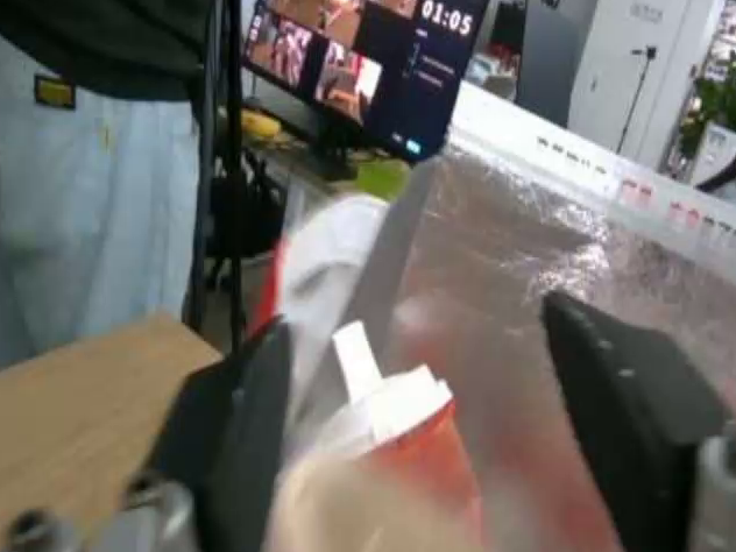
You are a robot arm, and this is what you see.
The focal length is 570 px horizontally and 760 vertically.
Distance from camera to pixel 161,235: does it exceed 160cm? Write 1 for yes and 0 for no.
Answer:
0
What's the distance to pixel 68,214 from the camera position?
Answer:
About 78.9cm.
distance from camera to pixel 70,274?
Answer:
I'd say 81.1cm.
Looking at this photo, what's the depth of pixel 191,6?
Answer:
It's about 79.8cm away.
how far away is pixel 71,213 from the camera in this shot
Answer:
About 79.0cm from the camera.
